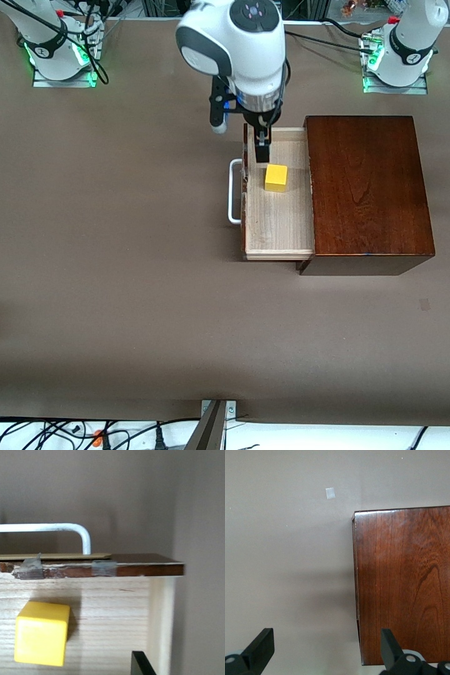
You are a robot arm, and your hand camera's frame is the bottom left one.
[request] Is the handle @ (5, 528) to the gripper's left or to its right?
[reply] Left
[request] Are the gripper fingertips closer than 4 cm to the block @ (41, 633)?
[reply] No
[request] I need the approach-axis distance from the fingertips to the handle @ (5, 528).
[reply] Approximately 0.077 m
